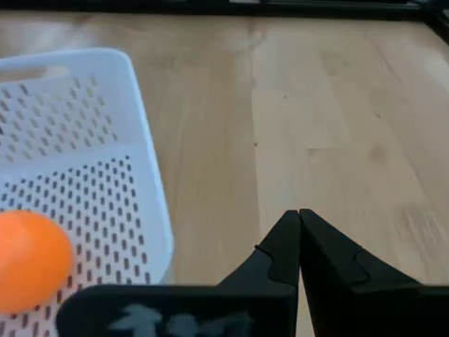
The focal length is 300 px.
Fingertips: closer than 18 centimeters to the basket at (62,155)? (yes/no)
no
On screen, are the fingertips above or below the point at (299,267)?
above
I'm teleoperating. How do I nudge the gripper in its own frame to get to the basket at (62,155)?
18.1 centimeters to the left; 2.1 centimeters down; 14.1 centimeters forward
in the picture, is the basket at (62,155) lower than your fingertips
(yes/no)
no
